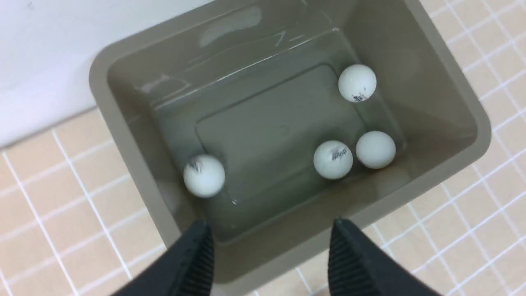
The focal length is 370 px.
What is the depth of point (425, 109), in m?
0.383
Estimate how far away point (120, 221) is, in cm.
36.2
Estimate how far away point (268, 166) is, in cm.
39.1
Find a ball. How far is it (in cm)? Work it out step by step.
Pixel: (333, 155)
Edges: (313, 159), (352, 159)
Size in pixels = 352 - 313 = 39 px
True size ~ 3.9 cm
Depth = focal length * true size / size in pixels = 370 * 3.9 / 39 = 37.0 cm
